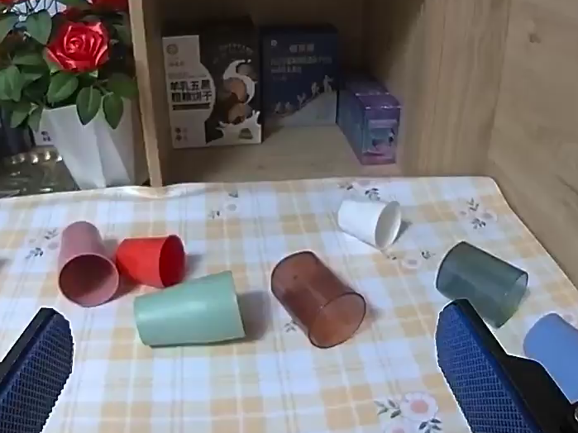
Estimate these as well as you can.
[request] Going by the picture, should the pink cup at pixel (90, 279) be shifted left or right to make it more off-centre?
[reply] left
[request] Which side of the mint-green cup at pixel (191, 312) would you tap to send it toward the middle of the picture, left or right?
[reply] left
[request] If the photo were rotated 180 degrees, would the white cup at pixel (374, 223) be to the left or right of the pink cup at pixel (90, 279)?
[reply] left
